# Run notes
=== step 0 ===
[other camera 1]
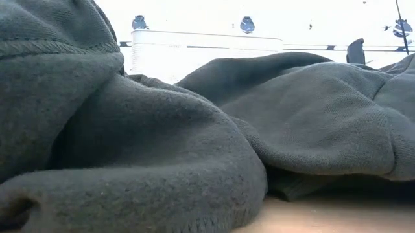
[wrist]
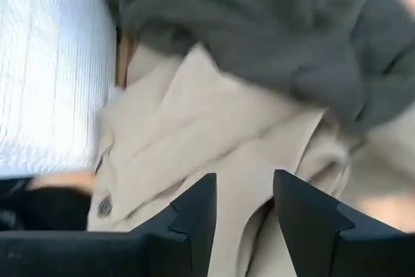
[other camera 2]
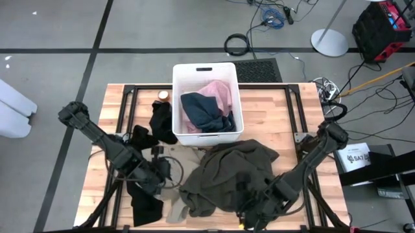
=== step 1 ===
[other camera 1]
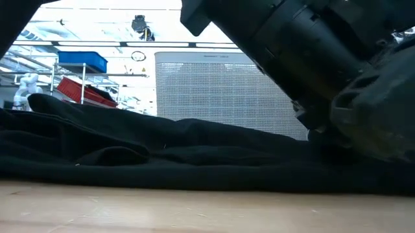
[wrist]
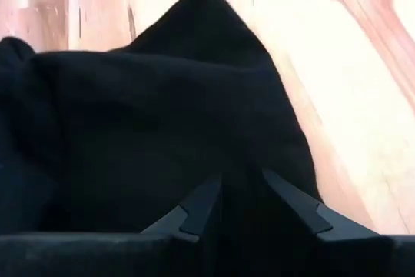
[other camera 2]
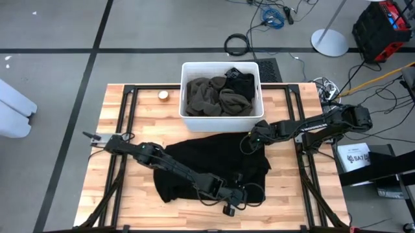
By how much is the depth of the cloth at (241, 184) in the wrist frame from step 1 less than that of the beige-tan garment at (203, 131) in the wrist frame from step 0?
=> 3.2 in
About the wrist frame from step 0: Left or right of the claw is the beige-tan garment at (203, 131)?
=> left
